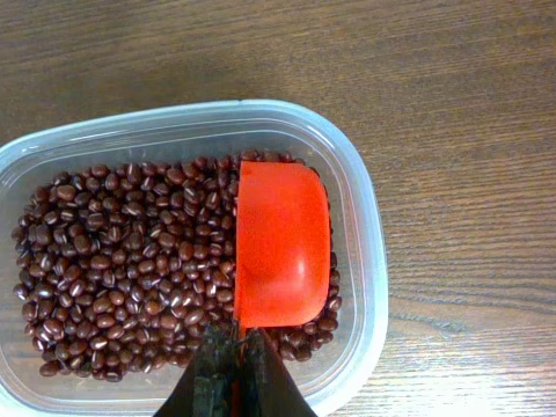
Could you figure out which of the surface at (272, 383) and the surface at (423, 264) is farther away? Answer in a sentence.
The surface at (423, 264) is farther.

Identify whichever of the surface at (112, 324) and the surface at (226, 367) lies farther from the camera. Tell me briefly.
The surface at (112, 324), I'd say.

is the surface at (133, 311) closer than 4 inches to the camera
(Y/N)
N

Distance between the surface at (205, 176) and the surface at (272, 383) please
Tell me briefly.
roughly 4.7 inches

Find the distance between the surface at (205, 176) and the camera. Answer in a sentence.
It's roughly 6.7 inches from the lens.

